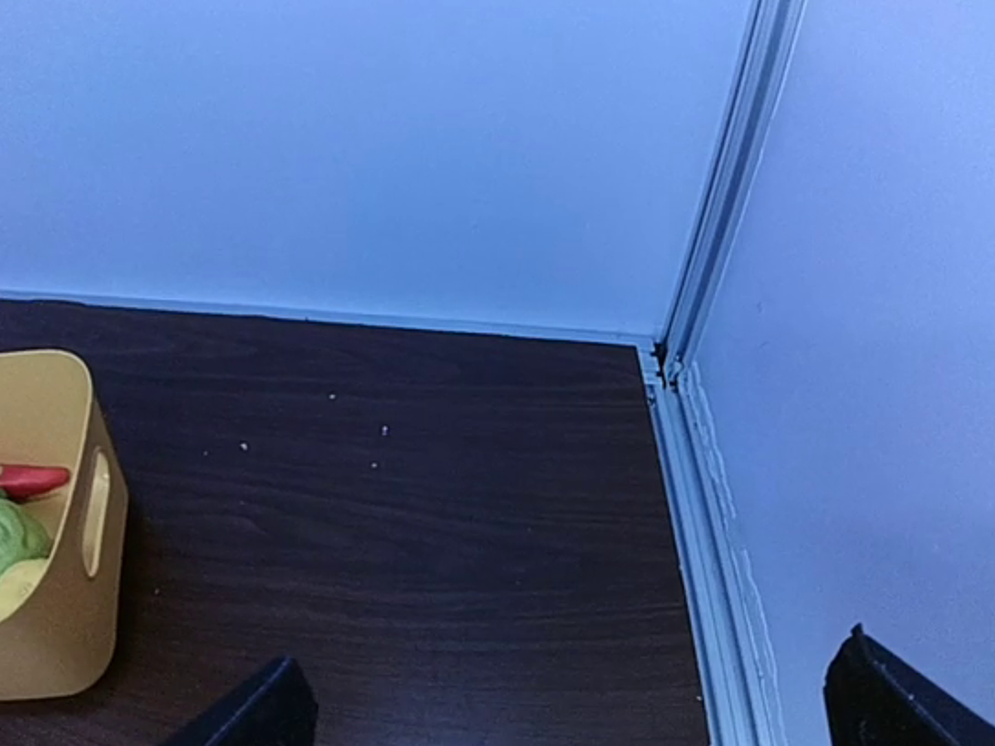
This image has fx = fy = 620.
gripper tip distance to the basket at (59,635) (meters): 0.305
